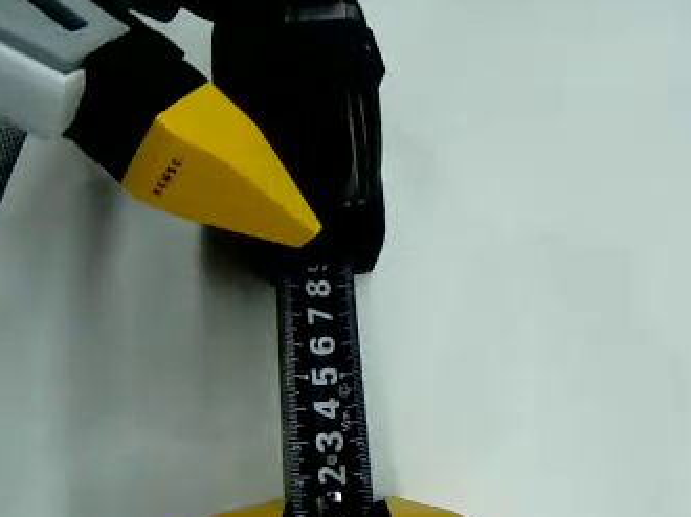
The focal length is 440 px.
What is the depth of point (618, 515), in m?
0.115
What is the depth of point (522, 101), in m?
0.190
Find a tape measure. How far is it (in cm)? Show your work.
Position in the image: (325, 444)
Endpoints: (284, 410), (363, 404)
Apparent span = sqrt((363 - 284)^2 + (410 - 404)^2) = 79 px
True span ≈ 2.2 cm
Distance from the camera = focal length * true span / apparent span = 440 * 2.2 / 79 = 12.3 cm
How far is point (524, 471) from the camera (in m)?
0.125
